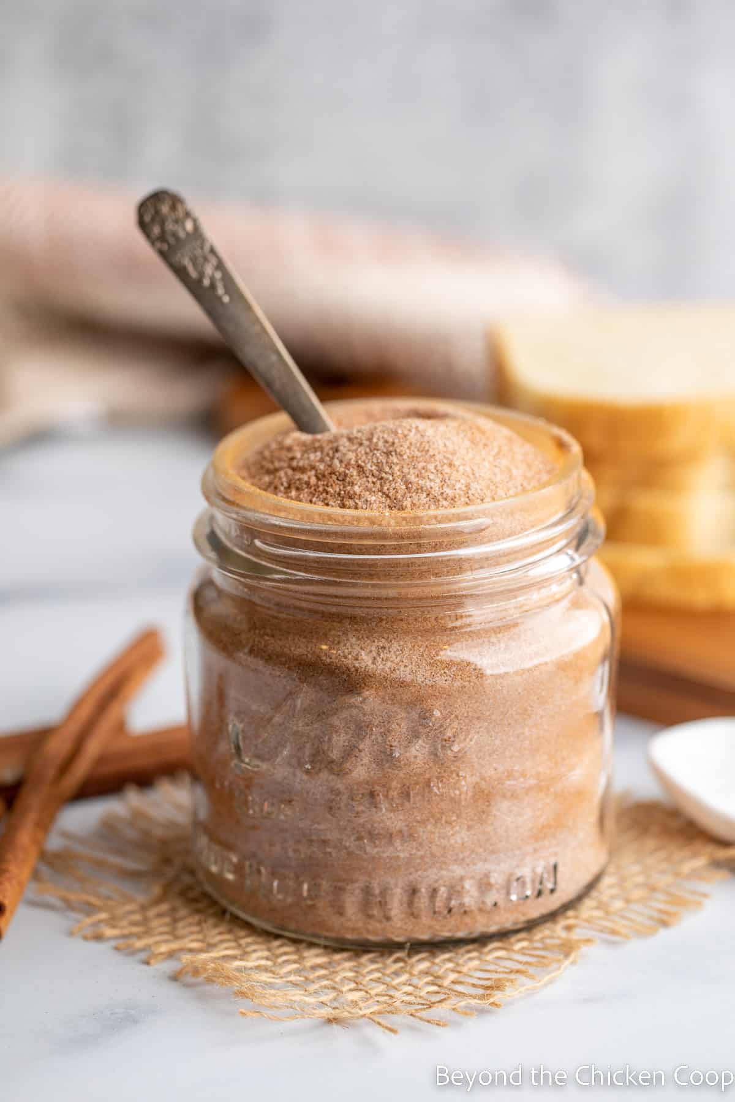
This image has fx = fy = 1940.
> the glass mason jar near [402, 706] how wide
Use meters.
Approximately 0.088 m
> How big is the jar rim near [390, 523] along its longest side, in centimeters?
Approximately 7.9 cm
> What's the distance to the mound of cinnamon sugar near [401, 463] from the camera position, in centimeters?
Approximately 40.9 cm
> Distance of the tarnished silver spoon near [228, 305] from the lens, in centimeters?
Approximately 42.3 cm
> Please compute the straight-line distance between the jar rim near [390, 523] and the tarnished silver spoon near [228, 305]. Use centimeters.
Approximately 6.6 cm
